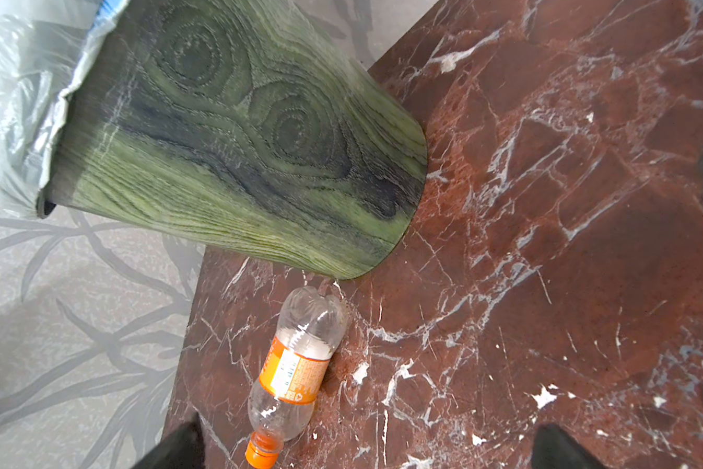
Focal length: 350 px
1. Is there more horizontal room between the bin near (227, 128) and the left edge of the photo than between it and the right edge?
no
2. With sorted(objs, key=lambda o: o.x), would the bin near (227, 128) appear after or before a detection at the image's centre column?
before
